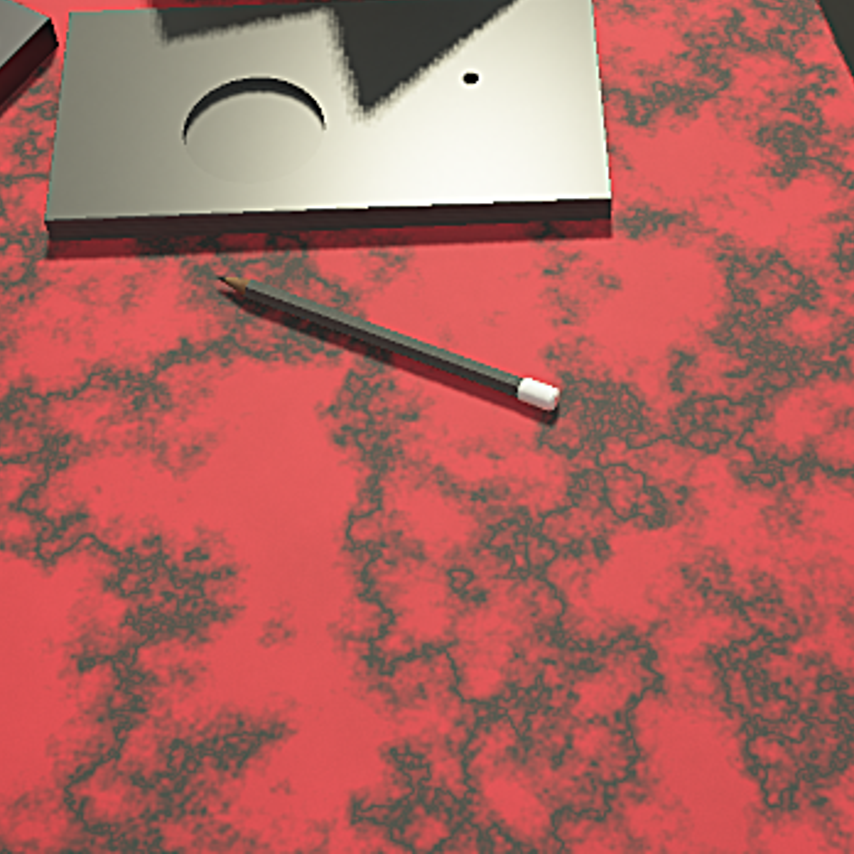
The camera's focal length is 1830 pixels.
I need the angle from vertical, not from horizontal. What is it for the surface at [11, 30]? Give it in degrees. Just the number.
90
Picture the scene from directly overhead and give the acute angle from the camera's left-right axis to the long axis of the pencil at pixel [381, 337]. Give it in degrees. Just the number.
26
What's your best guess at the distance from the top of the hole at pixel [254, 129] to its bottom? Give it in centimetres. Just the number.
0.5
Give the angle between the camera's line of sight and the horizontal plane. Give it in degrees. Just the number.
57
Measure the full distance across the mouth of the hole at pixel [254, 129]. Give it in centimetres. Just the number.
5.4
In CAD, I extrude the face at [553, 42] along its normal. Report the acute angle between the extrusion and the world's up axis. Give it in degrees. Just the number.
0
